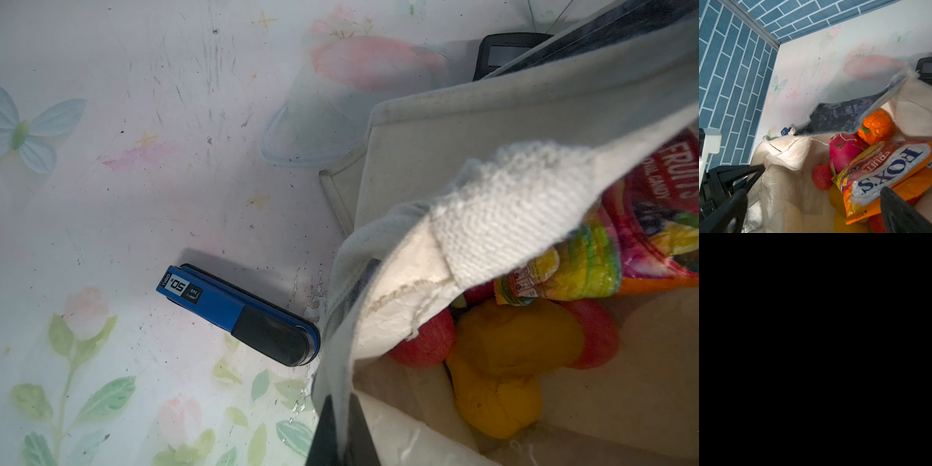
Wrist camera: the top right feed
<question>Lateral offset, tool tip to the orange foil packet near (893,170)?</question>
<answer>Right 3.3 in</answer>
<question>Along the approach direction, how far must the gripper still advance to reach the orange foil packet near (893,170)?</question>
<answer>1.5 in</answer>
